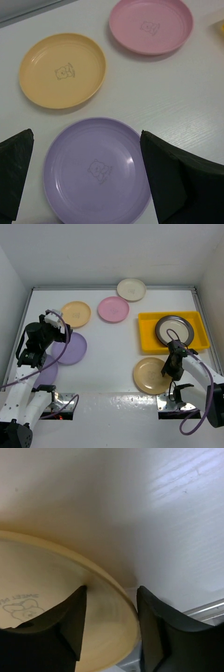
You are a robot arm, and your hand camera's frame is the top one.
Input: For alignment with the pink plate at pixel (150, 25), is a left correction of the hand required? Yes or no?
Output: no
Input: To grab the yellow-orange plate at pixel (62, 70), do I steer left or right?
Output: With respect to the fingers, the yellow-orange plate at pixel (62, 70) is located on the left.
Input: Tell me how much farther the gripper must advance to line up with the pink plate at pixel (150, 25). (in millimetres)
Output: The fingertips would draw even with the pink plate at pixel (150, 25) after a forward move of 375 mm.
